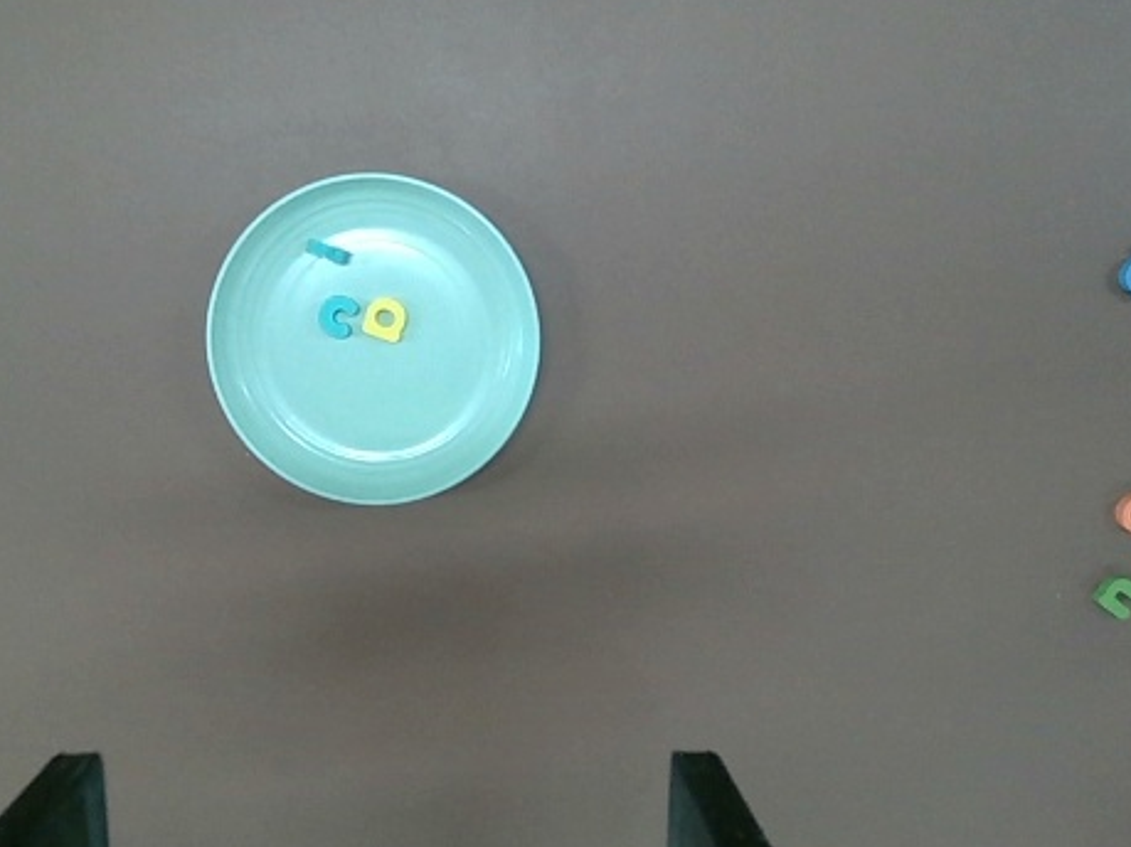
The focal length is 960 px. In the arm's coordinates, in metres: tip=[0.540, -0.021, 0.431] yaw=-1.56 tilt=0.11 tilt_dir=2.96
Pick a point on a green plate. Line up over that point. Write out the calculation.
Green plate: pixel (469, 402)
Where the gripper would land: (449, 375)
Error right in the picture ≈ 0.012 m
Error up in the picture ≈ -0.016 m
Picture right, in the arm's axes = (cos(yaw), sin(yaw)) = (cos(-1.56), sin(-1.56)) = (0.011, -1.000)
Picture up, in the arm's axes = (-sin(yaw), cos(yaw)) = (1.000, 0.011)
Move = error right * picture right + error up * picture up = 0.012 * (0.011, -1.000) + (-0.016) * (1.000, 0.011) = (-0.016, -0.012) m
Target = tip + move = (0.540, -0.021) + (-0.016, -0.012) = (0.524, -0.033) m
Distance to move = sqrt((-0.016)^2 + (-0.012)^2) = 0.02000 m
Lined up already (within 0.02 m)? 0.02000 >= 0.02, so no
